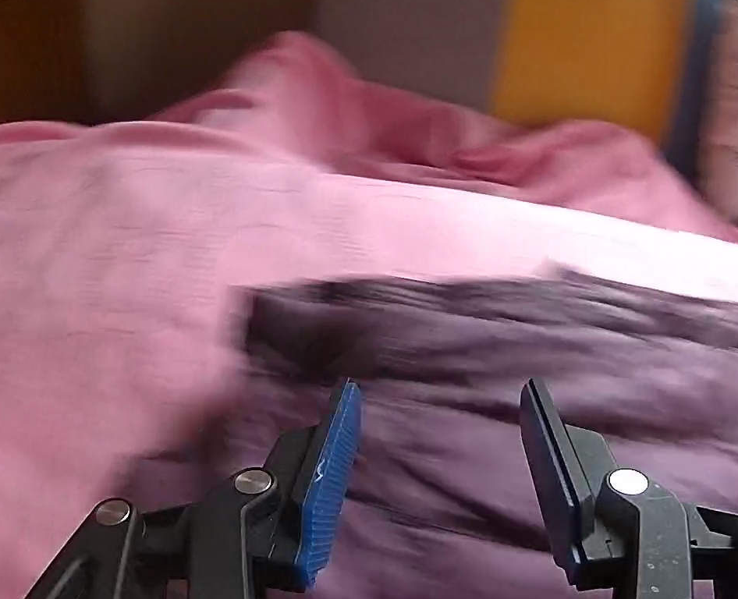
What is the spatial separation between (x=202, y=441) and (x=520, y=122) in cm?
85.1

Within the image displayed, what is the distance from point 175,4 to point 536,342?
4.376ft

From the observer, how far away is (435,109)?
838mm

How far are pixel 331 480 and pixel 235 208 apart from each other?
0.989 ft

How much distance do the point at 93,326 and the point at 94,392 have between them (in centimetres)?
5.2

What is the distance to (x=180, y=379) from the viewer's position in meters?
0.246

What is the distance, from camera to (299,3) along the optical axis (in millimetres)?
1015

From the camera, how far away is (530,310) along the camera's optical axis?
0.223 metres

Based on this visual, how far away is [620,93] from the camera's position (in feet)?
2.631

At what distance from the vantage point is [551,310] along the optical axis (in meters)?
0.223

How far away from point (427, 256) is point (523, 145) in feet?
1.870

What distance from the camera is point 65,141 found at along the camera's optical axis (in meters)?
0.421

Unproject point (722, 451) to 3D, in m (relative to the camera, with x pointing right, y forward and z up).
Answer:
(0.156, 0.166, -0.073)

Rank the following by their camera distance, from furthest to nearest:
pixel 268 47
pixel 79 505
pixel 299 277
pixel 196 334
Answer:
pixel 268 47 > pixel 299 277 > pixel 196 334 > pixel 79 505

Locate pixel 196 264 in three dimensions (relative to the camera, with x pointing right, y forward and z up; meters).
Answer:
(-0.116, 0.309, 0.022)

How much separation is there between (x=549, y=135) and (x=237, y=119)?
547 mm

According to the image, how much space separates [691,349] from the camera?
19.8 cm

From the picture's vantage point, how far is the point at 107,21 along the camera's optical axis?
1108 millimetres

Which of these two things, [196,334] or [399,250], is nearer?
[196,334]

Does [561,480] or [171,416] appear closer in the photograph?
[561,480]

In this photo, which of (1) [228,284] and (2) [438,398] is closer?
(2) [438,398]

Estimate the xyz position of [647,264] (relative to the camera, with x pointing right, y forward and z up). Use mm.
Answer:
(226, 346, 27)

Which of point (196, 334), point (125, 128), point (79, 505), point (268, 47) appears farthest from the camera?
point (268, 47)
